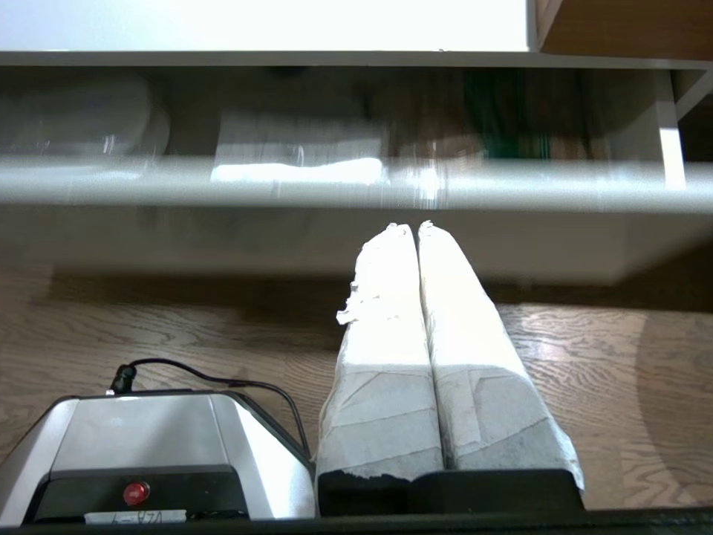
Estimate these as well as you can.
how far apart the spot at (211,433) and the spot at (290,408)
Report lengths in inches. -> Roughly 10.2 in.
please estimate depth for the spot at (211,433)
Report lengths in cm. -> Roughly 61.5 cm from the viewpoint.
